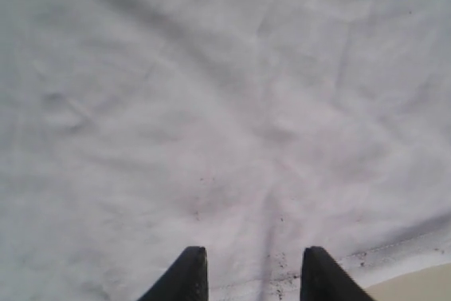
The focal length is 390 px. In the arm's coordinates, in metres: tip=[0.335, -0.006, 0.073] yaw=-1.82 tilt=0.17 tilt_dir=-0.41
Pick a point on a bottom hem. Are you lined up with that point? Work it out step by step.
Bottom hem: at (382, 257)
Where the gripper would land: (245, 191)
Offset right in the picture: about 0.078 m
Offset up in the picture: about -0.037 m
Picture right, in the arm's axes = (cos(yaw), sin(yaw)) = (cos(-1.82), sin(-1.82)) = (-0.247, -0.969)
Picture up, in the arm's axes = (-sin(yaw), cos(yaw)) = (0.969, -0.247)
Move = offset right * picture right + offset up * picture up = 0.078 * (-0.247, -0.969) + (-0.037) * (0.969, -0.247) = (-0.055, -0.066) m
Target = tip + move = (0.335, -0.006) + (-0.055, -0.066) = (0.280, -0.072) m
Length of the move = sqrt((-0.055)^2 + (-0.066)^2) = 0.086 m
Lined up (within 0.02 m)? 0.086 >= 0.02, so no
